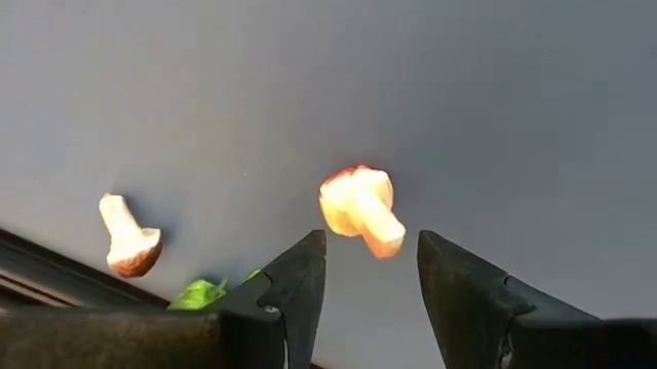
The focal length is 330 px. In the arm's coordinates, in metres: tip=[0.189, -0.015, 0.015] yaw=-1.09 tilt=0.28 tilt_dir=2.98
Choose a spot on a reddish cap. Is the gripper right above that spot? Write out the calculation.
Reddish cap: pixel (358, 208)
Spot straight below the gripper: (363, 241)
Gap right in the picture ≈ -0.002 m
Gap up in the picture ≈ 0.007 m
Picture right, in the arm's axes = (cos(yaw), sin(yaw)) = (cos(-1.09), sin(-1.09)) = (0.462, -0.887)
Picture up, in the arm's axes = (-sin(yaw), cos(yaw)) = (0.887, 0.462)
Move = gap right × picture right + gap up × picture up = -0.002 × (0.462, -0.887) + 0.007 × (0.887, 0.462) = (0.005, 0.005) m
Goal = tip + move = (0.189, -0.015) + (0.005, 0.005) = (0.194, -0.010) m
Length of the move = √(0.005² + 0.005²) = 0.007 m
Lined up (within 0.02 m)? 0.007 < 0.02, so yes
